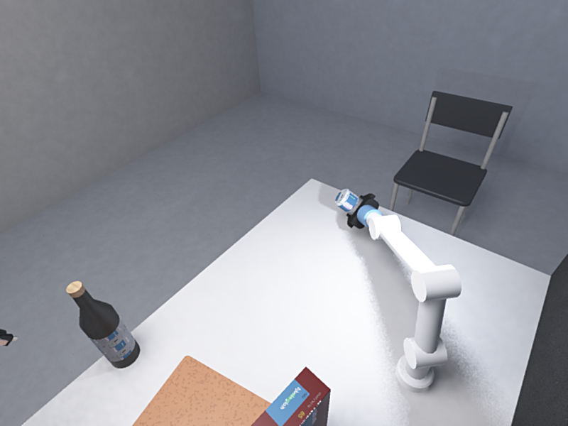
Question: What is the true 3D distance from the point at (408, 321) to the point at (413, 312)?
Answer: About 3.6 centimetres, straight-line.

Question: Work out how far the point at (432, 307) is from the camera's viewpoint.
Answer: It's 66.6 centimetres away.

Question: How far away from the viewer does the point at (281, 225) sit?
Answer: That's 125.5 centimetres.

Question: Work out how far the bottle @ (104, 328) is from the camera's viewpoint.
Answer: 77.1 centimetres, roughly.

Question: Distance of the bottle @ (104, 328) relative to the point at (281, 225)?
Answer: My estimate is 66.3 centimetres.

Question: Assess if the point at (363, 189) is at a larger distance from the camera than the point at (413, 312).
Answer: Yes

